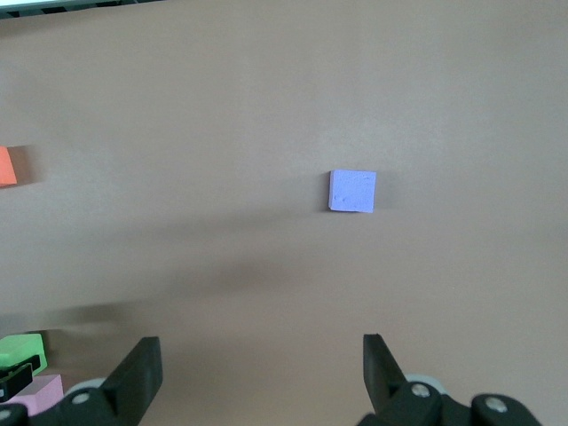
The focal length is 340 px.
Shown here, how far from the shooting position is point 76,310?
1.947 feet

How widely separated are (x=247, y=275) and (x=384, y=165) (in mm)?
287

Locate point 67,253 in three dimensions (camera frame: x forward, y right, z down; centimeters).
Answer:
(58.4, -37.5, 6.7)

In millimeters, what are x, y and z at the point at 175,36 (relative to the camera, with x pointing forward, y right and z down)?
(542, -177, -283)

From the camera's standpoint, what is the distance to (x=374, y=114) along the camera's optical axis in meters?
0.540

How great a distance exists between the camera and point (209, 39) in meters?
0.540

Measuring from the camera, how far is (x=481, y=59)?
524 millimetres

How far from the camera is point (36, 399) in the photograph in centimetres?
49.6

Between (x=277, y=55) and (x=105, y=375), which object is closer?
(x=277, y=55)

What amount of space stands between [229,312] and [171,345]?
11.9 centimetres

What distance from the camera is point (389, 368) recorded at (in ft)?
0.387

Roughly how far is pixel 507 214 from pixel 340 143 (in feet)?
0.952

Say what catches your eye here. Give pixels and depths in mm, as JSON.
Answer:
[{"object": "purple block", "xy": [352, 191], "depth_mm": 492}, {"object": "green block", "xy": [21, 350], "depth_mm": 539}, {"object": "light pink block", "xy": [38, 392], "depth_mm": 500}, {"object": "red block", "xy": [7, 166], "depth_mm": 553}]

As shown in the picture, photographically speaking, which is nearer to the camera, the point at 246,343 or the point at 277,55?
the point at 277,55

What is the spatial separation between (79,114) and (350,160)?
1.475 feet

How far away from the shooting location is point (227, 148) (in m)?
0.555

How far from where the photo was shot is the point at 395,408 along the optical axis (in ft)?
0.313
